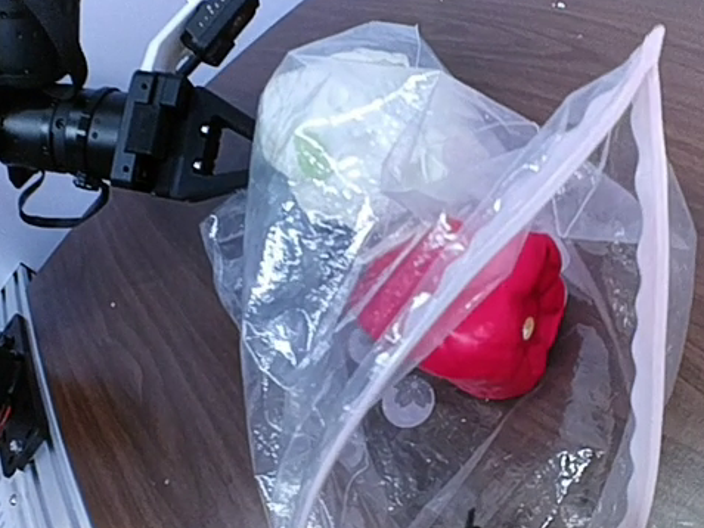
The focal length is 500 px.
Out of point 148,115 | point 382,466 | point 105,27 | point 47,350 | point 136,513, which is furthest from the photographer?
point 105,27

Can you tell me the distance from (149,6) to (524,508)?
63.8 cm

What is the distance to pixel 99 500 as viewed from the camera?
0.928 ft

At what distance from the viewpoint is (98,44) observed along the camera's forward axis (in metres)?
0.514

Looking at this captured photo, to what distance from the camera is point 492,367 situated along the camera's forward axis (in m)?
0.169

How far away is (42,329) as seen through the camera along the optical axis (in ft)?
1.448

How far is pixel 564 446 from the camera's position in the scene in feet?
0.605

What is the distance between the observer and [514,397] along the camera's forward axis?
0.206 metres

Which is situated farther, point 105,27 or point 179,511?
point 105,27

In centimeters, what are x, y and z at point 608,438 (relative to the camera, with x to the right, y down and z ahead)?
(10.4, 7.1, 17.7)

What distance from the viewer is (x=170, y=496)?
26.0 centimetres

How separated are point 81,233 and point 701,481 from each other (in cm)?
58.3

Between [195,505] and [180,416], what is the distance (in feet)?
0.198

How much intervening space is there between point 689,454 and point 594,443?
4.2 cm

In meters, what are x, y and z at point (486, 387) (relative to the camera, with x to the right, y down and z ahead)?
(0.051, 0.047, 0.182)

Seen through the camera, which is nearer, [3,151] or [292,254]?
[292,254]

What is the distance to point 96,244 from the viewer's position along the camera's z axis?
0.473 m

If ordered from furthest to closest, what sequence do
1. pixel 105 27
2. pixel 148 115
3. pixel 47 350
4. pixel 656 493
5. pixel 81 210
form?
1. pixel 81 210
2. pixel 105 27
3. pixel 47 350
4. pixel 148 115
5. pixel 656 493

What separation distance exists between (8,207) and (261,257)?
516mm

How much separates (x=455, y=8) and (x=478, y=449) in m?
0.384

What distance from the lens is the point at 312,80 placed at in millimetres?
210

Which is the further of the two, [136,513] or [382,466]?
[136,513]

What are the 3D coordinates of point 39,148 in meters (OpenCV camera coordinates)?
(-0.193, -0.073, 0.263)
